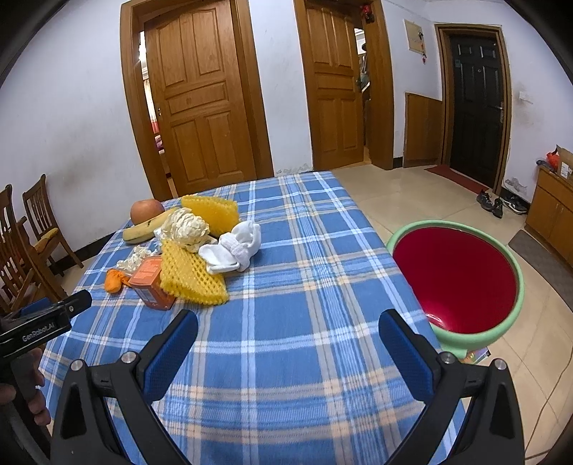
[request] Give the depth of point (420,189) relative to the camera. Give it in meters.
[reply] about 1.673 meters
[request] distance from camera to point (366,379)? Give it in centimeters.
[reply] about 14.7 centimeters
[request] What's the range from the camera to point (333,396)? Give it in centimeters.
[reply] about 14.1 centimeters
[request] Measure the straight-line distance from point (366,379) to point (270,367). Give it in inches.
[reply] about 3.2 inches
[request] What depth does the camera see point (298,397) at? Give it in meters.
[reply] about 0.144 meters
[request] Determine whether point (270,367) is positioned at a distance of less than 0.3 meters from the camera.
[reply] yes
